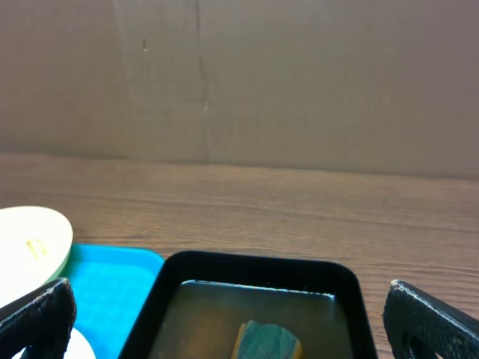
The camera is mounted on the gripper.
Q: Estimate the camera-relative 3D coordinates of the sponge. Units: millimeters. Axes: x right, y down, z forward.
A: 30, 128, 250
